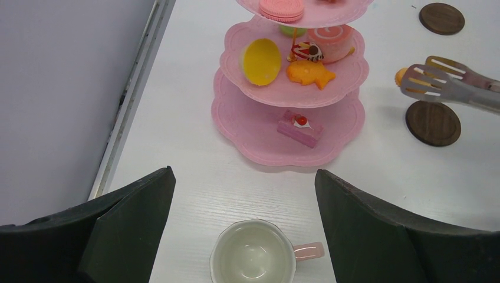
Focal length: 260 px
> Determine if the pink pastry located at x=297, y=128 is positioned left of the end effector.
no
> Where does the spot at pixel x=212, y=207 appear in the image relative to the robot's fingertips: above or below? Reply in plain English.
In the image, the spot at pixel x=212, y=207 is below the robot's fingertips.
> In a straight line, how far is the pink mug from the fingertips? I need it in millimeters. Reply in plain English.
Around 175 millimeters, I'd say.
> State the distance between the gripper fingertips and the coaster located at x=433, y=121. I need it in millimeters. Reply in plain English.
My estimate: 425 millimeters.
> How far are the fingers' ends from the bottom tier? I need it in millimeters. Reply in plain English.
Something like 293 millimeters.
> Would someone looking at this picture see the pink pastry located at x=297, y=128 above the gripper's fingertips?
Yes.
